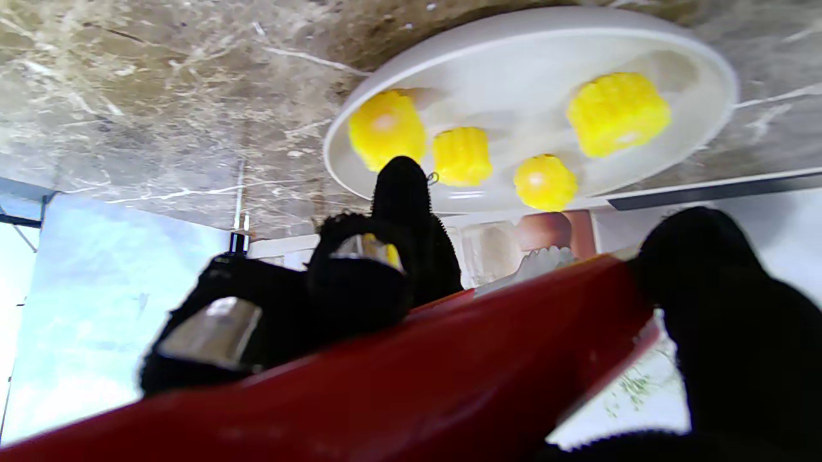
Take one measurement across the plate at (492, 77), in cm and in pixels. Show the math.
Physical size ≈ 20.8 cm
Opposite edges: (323, 144), (734, 72)
Apparent size = √((734 - 323)² + (144 - 72)²) = 417 px
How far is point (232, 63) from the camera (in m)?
0.202
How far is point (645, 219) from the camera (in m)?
0.502
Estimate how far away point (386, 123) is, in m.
0.217
